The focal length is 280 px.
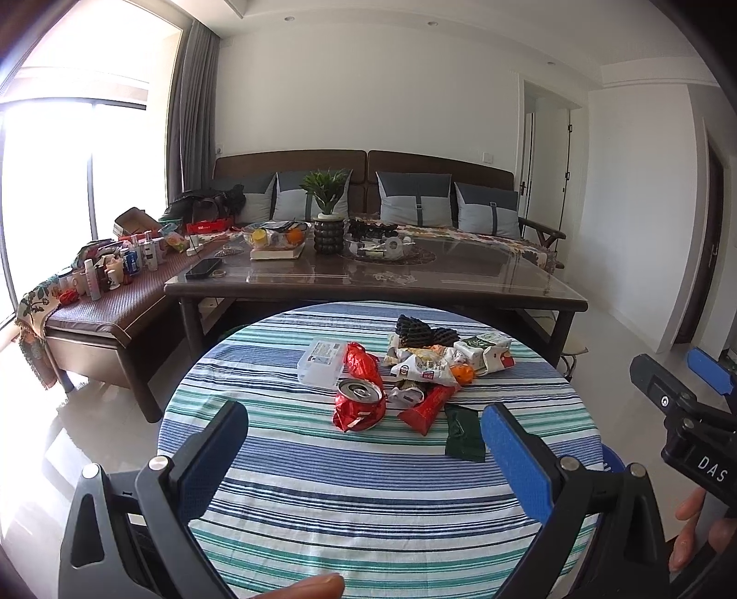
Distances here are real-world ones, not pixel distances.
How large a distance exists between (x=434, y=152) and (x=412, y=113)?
38.6 cm

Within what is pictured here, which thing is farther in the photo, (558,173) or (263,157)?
(558,173)

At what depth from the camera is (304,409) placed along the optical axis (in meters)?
0.362

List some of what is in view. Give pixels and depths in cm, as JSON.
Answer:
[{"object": "crushed can", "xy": [359, 403], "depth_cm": 30.9}, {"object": "striped round table", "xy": [369, 498], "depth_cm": 25.1}]

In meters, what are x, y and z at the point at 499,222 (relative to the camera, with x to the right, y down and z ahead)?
(1.061, -0.751, 1.950)

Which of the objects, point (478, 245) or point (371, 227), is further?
point (478, 245)

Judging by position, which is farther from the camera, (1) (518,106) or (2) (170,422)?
(1) (518,106)

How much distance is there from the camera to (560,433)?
319 mm

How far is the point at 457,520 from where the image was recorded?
0.730ft

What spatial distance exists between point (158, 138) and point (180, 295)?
2.022m

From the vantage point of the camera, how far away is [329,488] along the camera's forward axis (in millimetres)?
257

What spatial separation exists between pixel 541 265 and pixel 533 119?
2.350 m

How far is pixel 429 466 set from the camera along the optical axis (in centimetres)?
29.1

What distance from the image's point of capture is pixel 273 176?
1947 millimetres

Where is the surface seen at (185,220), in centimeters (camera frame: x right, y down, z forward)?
(-124.0, -68.2, 160.9)

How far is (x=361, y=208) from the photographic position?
2.101 meters

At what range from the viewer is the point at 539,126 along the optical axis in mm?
2361

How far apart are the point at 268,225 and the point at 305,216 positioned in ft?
3.654
